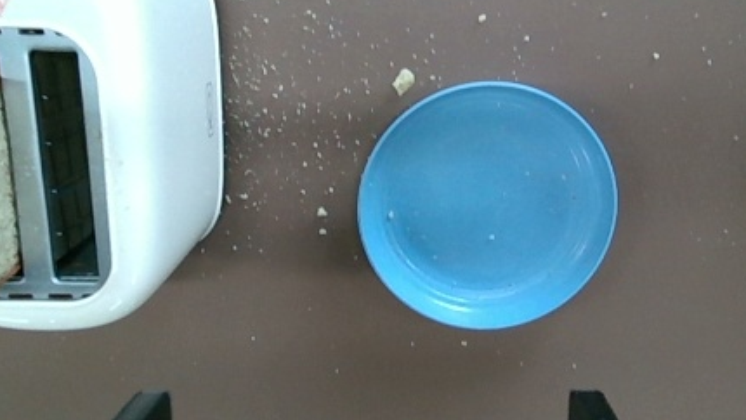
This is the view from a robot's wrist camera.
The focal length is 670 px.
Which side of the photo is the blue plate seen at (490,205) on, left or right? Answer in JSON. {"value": "right"}
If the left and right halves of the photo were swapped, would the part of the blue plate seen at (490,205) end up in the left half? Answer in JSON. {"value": "yes"}
